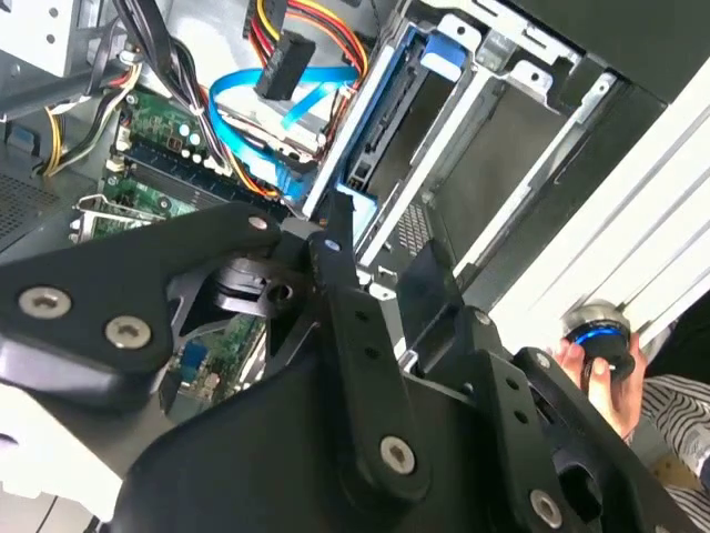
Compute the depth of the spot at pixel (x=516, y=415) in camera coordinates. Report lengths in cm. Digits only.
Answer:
8.4
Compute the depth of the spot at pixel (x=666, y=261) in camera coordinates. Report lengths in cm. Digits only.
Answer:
40.4
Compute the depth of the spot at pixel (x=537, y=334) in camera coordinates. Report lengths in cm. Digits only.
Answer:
45.5
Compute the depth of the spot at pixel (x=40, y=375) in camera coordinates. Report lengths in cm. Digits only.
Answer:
5.9
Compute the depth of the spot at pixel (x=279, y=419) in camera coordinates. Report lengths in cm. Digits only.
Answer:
6.7
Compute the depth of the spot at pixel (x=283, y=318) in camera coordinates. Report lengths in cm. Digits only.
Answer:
10.8
